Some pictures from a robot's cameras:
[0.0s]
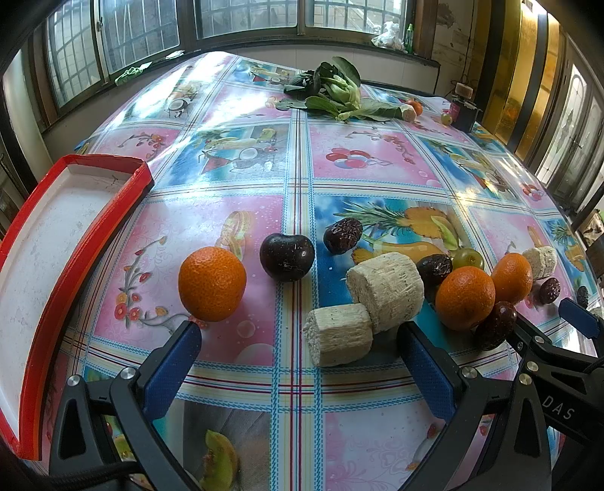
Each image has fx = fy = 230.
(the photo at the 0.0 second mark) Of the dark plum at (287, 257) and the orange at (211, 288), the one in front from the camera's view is the orange.
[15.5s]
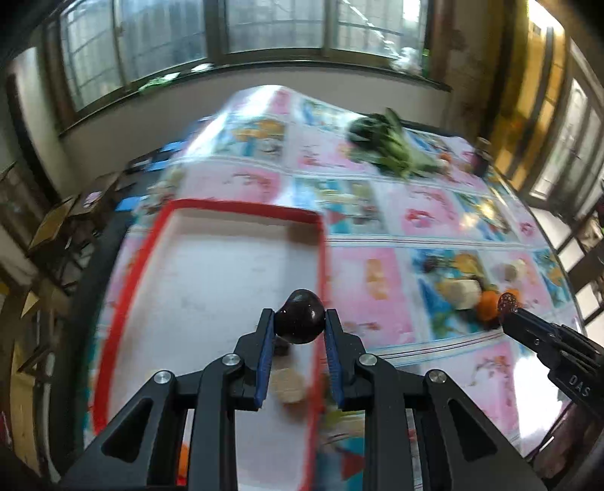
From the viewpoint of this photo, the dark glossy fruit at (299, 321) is 4.4 inches away.
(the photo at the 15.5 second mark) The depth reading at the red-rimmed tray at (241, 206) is 10.8 inches.
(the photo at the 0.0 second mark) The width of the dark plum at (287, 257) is 1.1 inches.
